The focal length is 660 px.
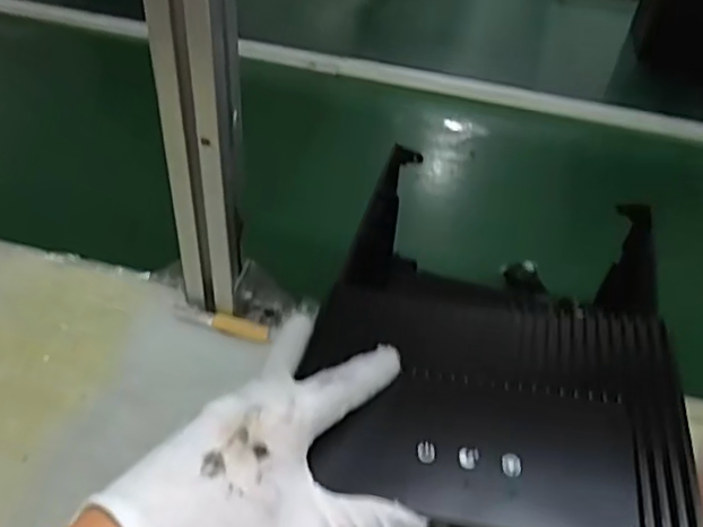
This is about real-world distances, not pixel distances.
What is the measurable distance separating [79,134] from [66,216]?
7.26 inches

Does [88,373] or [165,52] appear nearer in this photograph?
[165,52]

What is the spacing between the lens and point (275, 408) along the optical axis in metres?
0.281

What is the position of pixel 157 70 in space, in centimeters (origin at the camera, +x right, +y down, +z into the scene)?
(-11.6, -11.5, 39.7)

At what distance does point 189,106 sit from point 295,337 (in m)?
0.164

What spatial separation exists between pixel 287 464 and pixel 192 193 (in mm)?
245

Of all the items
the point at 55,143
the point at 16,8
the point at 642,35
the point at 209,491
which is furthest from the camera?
the point at 55,143

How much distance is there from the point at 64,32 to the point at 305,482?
1.349 meters

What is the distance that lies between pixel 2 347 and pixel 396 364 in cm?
35.3

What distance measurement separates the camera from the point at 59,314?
539 millimetres

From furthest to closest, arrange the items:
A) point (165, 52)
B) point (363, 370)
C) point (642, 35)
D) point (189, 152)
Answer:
point (642, 35)
point (189, 152)
point (165, 52)
point (363, 370)

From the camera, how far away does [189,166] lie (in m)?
0.446

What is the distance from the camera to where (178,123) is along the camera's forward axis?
0.422 metres

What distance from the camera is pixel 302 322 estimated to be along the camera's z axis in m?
0.370

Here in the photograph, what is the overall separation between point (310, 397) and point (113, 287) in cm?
32.3

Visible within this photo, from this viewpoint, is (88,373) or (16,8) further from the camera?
(16,8)

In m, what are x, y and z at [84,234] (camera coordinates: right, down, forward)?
(-0.601, -0.065, 1.494)

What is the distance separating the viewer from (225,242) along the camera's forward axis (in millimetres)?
490

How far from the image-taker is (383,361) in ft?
1.058

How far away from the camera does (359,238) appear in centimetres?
44.2

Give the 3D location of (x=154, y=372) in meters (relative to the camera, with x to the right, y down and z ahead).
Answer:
(-0.152, 0.084, 0.512)

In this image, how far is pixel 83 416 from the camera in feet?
1.580

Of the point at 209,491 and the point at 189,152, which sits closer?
the point at 209,491
